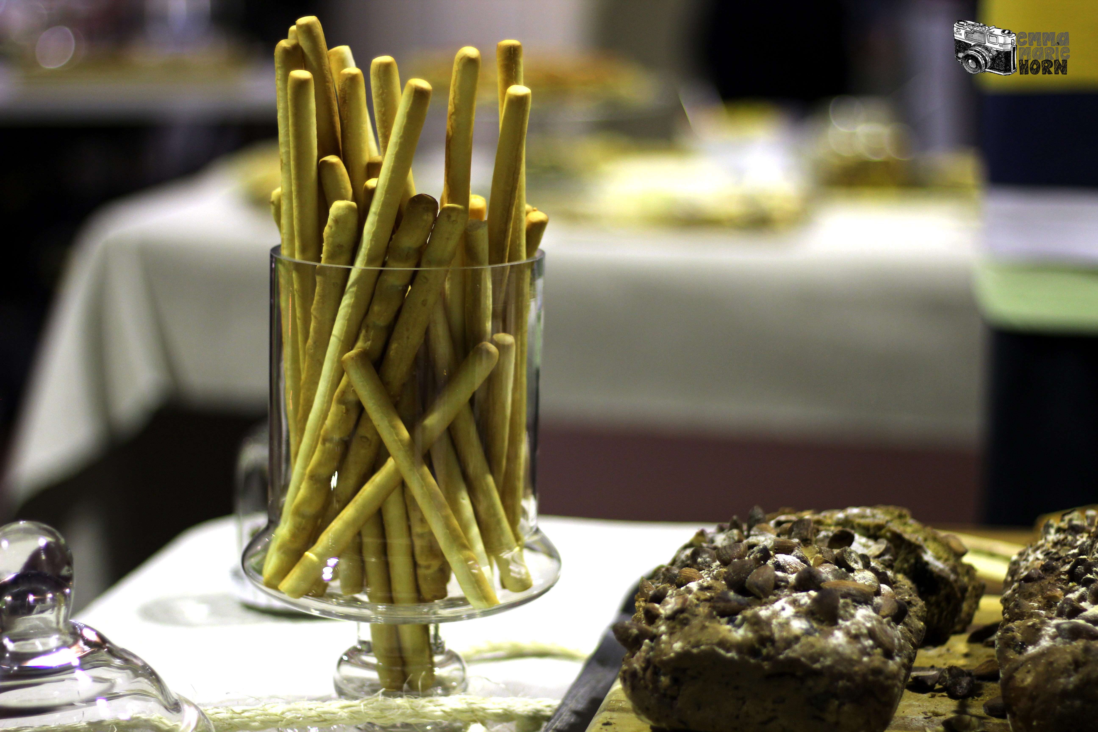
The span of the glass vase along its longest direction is 7.0 inches.
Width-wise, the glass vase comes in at 4.3 inches.
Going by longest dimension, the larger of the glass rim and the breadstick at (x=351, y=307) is the breadstick.
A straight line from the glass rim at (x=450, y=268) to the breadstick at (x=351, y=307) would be 1.7 inches long.
